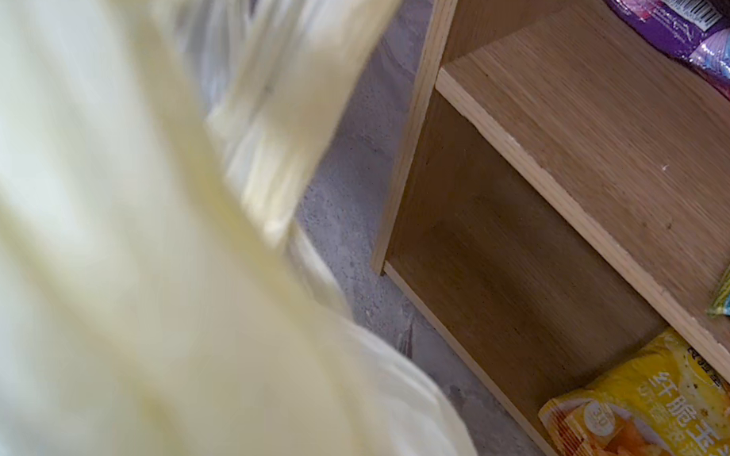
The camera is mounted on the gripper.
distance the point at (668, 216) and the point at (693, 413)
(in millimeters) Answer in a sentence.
The vector from the point at (668, 216) to the point at (693, 413) has a length of 166 mm.

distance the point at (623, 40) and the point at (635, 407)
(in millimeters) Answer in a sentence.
The vector from the point at (623, 40) to the point at (635, 407) has a length of 207 mm.

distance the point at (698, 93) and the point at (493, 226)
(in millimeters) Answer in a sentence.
The vector from the point at (698, 93) to the point at (493, 226) has a length of 166 mm.

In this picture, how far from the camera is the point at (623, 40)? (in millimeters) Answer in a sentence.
The point at (623, 40) lies at roughly 289 mm from the camera.

